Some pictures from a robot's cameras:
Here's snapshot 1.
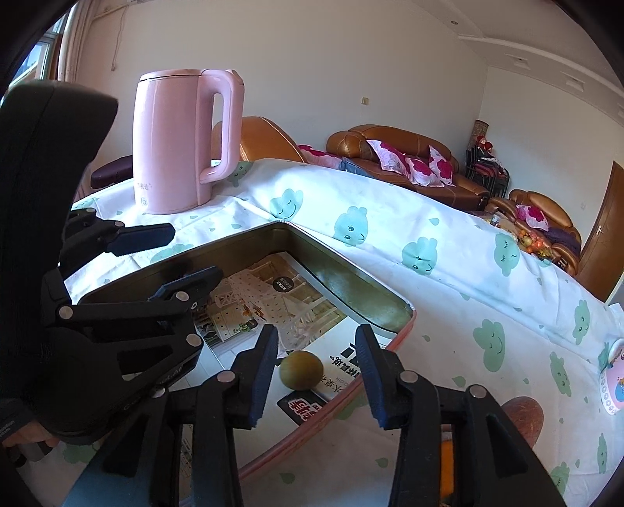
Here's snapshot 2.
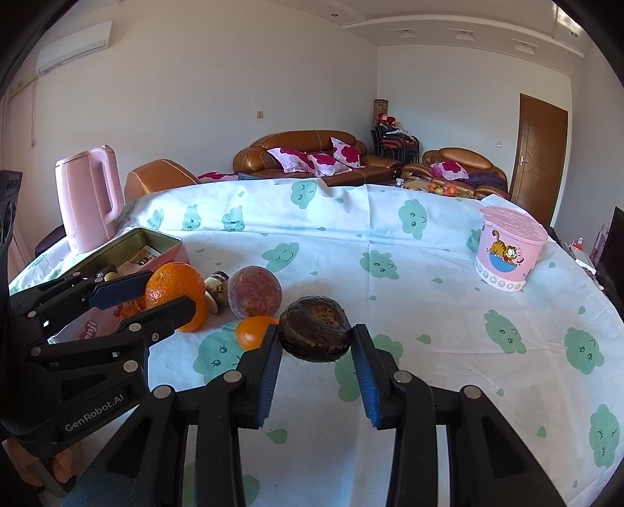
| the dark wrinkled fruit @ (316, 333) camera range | 10.2cm |
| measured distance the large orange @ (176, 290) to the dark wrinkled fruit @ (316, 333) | 9.5cm |
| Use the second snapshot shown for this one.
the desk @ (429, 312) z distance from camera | 21.4cm |
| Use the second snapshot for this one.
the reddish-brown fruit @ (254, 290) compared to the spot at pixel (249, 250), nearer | the reddish-brown fruit @ (254, 290) |
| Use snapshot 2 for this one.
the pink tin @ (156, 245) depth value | 31.1cm |
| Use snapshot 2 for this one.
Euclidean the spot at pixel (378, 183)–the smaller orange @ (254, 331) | 290.8cm |
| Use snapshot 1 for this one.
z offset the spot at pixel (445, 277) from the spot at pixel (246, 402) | 18.4cm |
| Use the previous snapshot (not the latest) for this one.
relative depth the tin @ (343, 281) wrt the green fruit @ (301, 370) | 6.3cm |
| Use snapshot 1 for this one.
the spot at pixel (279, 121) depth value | 189.3cm |
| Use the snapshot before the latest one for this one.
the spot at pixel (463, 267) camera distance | 24.5cm |
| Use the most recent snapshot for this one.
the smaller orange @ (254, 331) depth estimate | 16.5cm |
